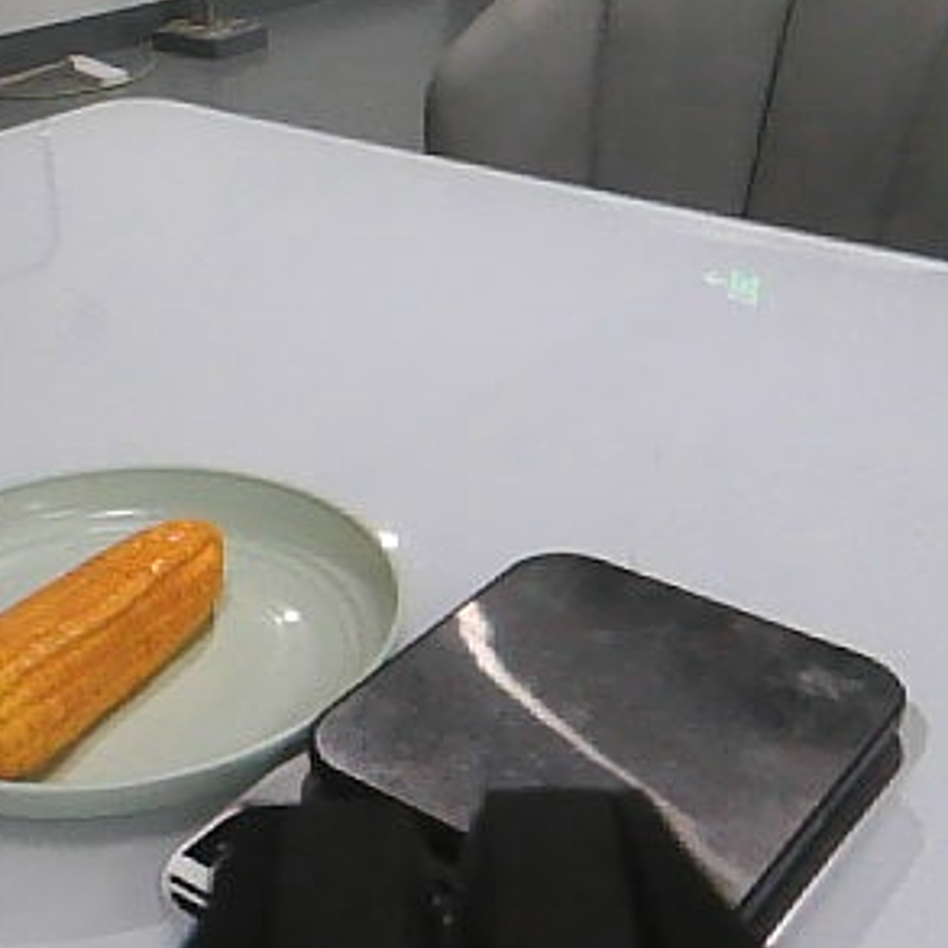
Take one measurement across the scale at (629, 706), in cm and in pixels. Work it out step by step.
True size ≈ 16.9 cm
Opposite edges: (312, 730), (900, 757)
Apparent size = √((900 − 312)² + (757 − 730)²) = 589 px
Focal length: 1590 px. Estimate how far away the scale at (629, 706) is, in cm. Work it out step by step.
Distance from the camera = focal length × true size ÷ apparent size = 1590 × 16.9 ÷ 589 = 45.6 cm
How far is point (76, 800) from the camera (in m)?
0.452
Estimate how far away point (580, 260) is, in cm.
90.3
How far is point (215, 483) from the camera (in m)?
0.616
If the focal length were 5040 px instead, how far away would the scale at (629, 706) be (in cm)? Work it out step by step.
Distance from the camera = focal length × true size ÷ apparent size = 5040 × 16.9 ÷ 589 = 144.6 cm
